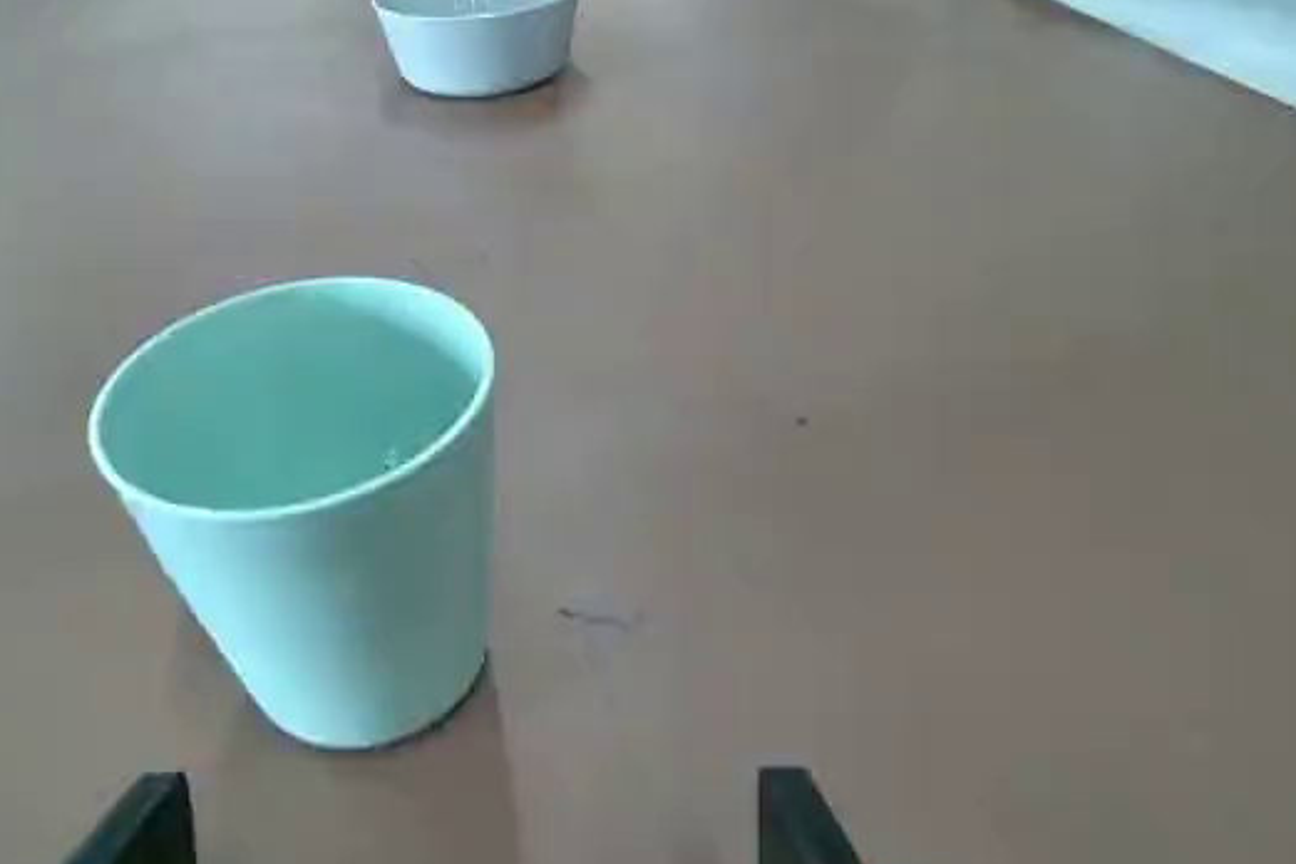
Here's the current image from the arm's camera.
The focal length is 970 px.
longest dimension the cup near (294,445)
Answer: 98 mm.
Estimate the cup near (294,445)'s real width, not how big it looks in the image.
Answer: 66 mm.
